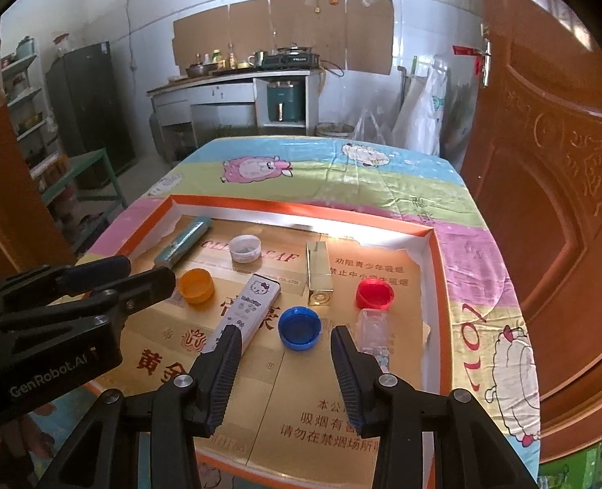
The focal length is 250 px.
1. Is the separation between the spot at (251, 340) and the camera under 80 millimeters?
no
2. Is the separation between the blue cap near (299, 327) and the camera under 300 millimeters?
yes
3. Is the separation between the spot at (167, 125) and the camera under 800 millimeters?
no
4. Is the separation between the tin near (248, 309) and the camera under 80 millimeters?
no
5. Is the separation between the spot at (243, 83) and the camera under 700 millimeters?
no
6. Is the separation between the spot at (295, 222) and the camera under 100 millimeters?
no
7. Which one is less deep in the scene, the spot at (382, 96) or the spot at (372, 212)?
spot at (372, 212)
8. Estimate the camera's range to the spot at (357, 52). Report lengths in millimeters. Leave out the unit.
1438
